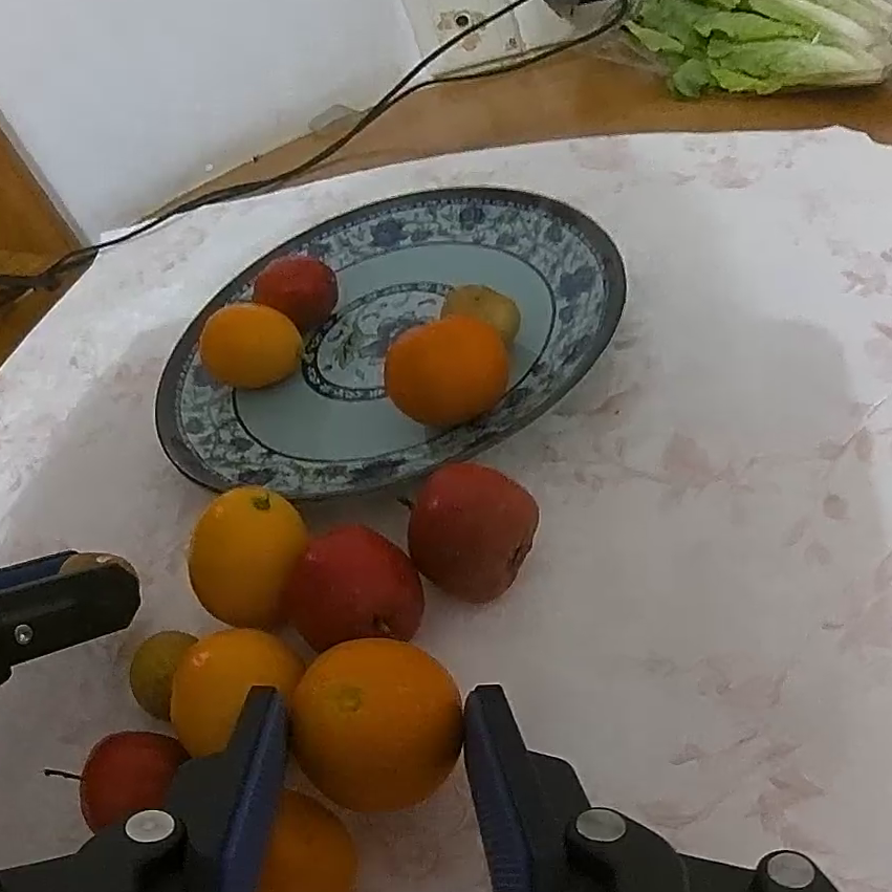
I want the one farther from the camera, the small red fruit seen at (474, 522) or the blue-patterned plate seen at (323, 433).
the blue-patterned plate
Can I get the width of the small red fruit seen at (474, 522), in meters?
approx. 0.03 m
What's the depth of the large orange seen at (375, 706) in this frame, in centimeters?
approx. 11 cm
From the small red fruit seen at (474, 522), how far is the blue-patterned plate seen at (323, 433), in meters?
approx. 0.08 m
